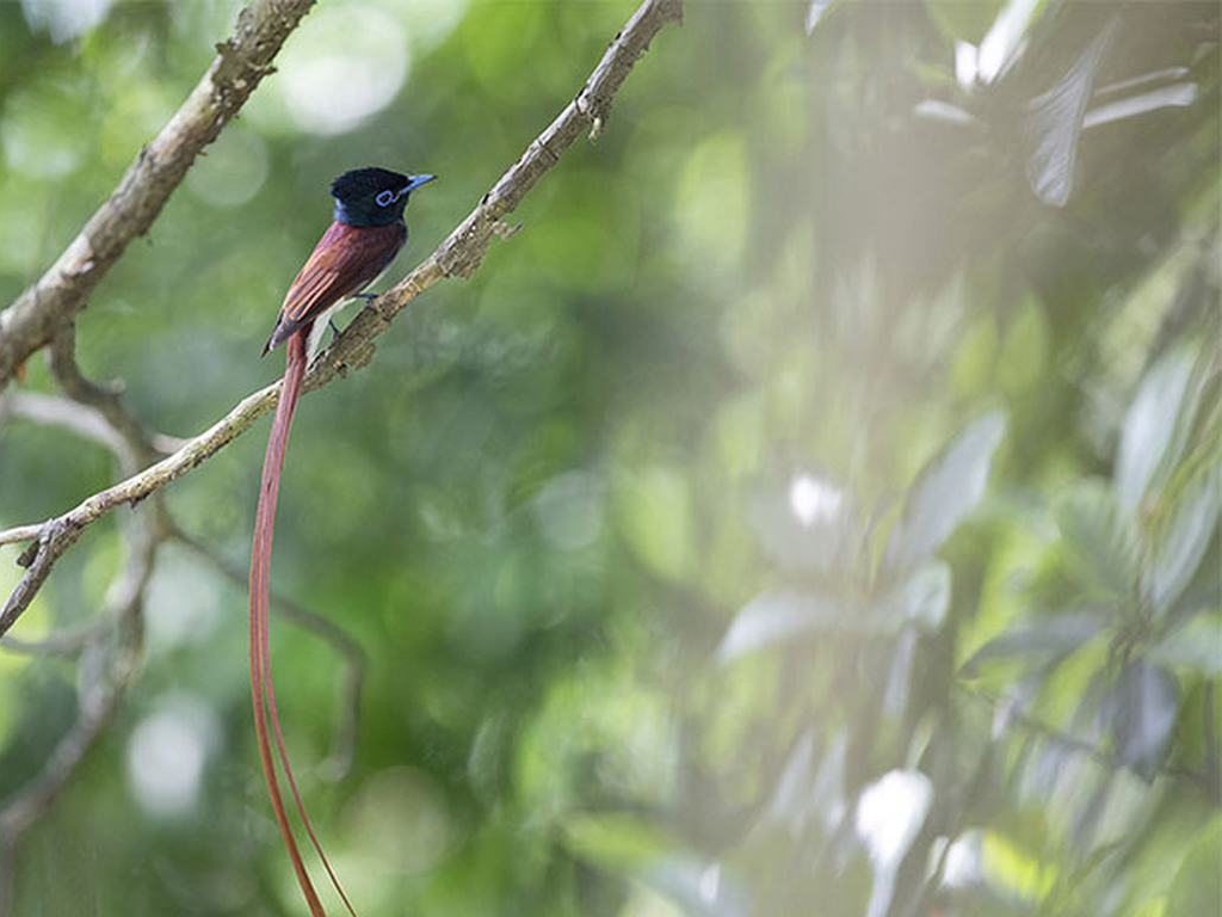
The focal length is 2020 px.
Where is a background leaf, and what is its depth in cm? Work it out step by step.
Position in the image: (944, 494)
Edge pixels: (889, 576), (1000, 411)
Span in the image = sqrt((1000 - 889)^2 + (576 - 411)^2) = 199 px
True span ≈ 10.8 cm
Depth = focal length * true span / span in the image = 2020 * 10.8 / 199 = 109.6 cm
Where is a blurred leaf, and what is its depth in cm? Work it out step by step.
Position in the image: (1062, 122)
Edge pixels: (1037, 195), (1112, 17)
Span in the image = sqrt((1112 - 1037)^2 + (195 - 17)^2) = 193 px
True span ≈ 9.8 cm
Depth = focal length * true span / span in the image = 2020 * 9.8 / 193 = 102.6 cm
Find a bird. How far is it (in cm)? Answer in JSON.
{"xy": [298, 328], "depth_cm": 97.7}
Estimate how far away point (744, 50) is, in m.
1.322
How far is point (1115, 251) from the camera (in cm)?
109.6
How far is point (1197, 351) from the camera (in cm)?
101.8
